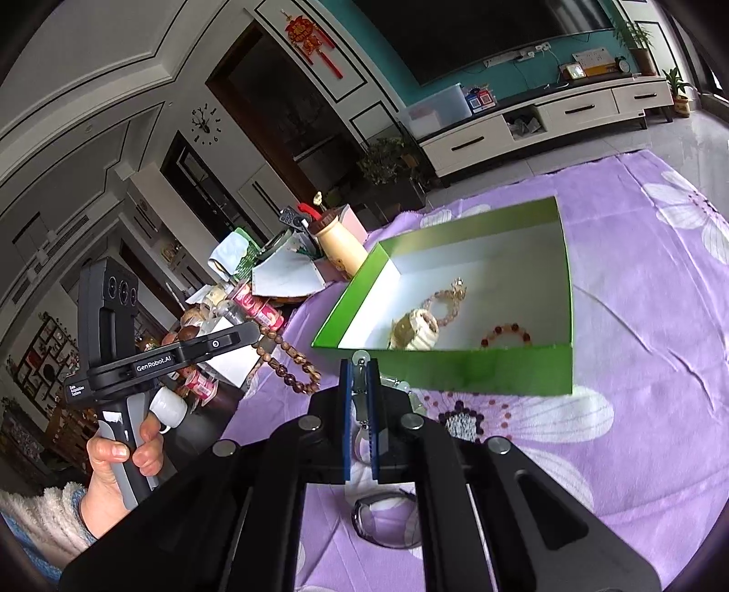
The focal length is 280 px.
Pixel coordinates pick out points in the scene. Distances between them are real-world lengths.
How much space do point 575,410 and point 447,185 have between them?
75.55 inches

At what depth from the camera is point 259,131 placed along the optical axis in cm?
233.8

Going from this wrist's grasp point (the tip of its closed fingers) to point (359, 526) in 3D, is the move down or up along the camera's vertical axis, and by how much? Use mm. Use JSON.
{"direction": "down", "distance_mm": 149}

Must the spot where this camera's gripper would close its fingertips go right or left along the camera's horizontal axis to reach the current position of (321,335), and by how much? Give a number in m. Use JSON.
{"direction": "left", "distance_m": 0.049}

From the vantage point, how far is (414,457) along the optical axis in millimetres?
68

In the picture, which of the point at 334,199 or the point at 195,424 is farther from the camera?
the point at 334,199

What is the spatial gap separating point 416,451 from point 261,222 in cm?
337.1

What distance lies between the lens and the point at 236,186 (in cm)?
281.6

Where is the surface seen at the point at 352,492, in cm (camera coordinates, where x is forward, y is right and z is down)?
(22.5, -0.8, 19.2)

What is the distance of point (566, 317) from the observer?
22.0 cm

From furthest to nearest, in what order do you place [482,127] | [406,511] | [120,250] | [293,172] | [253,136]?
[120,250]
[293,172]
[253,136]
[482,127]
[406,511]

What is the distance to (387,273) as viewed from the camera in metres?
0.44

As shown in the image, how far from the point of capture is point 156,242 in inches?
136.90

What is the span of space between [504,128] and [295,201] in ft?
6.81

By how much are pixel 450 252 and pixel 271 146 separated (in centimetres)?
269.5

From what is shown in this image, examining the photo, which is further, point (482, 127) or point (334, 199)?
point (334, 199)

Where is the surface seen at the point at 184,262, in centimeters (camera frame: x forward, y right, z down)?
(352.2, -258.5, -50.0)

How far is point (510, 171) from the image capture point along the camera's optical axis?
1453 millimetres

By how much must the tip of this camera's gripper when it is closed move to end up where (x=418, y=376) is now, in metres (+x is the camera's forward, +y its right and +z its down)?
(0.128, 0.054, 0.040)

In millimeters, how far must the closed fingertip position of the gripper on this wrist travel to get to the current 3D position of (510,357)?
112

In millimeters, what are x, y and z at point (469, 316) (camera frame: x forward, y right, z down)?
(308, 126, 23)

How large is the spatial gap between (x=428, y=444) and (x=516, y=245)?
328 mm

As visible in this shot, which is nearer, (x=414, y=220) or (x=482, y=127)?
(x=414, y=220)

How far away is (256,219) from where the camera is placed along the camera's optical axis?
309.0cm

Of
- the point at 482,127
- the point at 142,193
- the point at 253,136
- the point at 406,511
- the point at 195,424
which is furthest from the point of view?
the point at 142,193

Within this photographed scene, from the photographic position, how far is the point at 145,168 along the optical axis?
2.82 m

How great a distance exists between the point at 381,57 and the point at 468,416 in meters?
2.22
